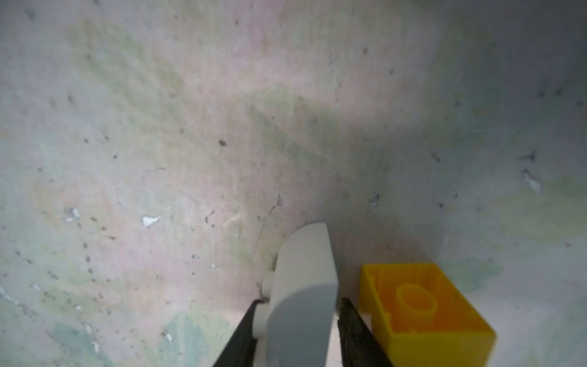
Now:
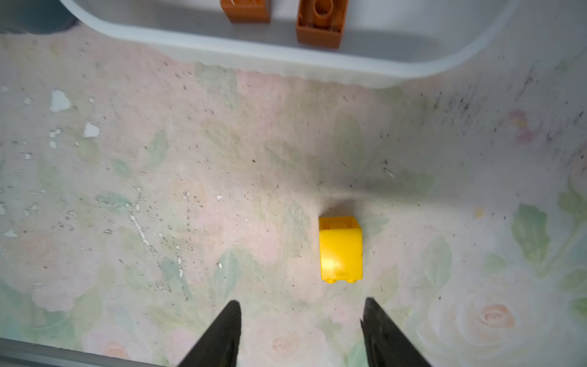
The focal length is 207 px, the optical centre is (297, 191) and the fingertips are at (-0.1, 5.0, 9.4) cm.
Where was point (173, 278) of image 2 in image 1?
[84, 353]
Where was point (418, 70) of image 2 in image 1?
out of view
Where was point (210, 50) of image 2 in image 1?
out of view
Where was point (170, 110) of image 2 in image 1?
out of view
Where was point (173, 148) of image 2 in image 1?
[12, 105]
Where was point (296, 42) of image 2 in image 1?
out of view
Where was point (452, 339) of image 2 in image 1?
out of view
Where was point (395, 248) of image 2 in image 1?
[498, 314]
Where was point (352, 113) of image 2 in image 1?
[486, 28]
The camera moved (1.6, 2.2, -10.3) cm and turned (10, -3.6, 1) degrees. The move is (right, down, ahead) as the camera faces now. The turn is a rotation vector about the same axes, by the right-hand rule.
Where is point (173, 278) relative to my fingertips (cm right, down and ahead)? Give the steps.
Same point in image 1: (84, 353)
Lens distortion: small
Corrected for the turn = (84, 353) rotated by (-10, 3.6, -1) degrees = (80, 411)
Shift in y = 411 - 278 = 133 px
Pixels from centre = 411 - 191 = 220 px
Depth = (focal length * move down - pixels from centre * move ahead) / shift = (207 * 2.2 - 220 * (-10.3)) / 133 = (455.4 - (-2266)) / 133 = 2721.4 / 133 = 20.5 cm
Right of the camera: about -12.3 cm
Down from the camera: about 8.0 cm
From the fingertips = (right, down, depth) - fingertips = (-12.3, 8.0, 20.5) - (-0.1, 5.0, 9.4) = (-12.2, 3.0, 11.1) cm
Would closing now pinch that exact spot? no
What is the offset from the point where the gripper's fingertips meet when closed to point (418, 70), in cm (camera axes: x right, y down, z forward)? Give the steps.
Same point in image 1: out of view, so can't triangulate
Estimated depth: about 10.2 cm
Right of the camera: about 5.9 cm
Down from the camera: about -5.6 cm
From the fingertips = (right, down, depth) - fingertips = (5.9, -5.6, 10.2) - (-0.1, 5.0, 9.4) = (6.0, -10.6, 0.8) cm
Would closing now pinch that exact spot? no
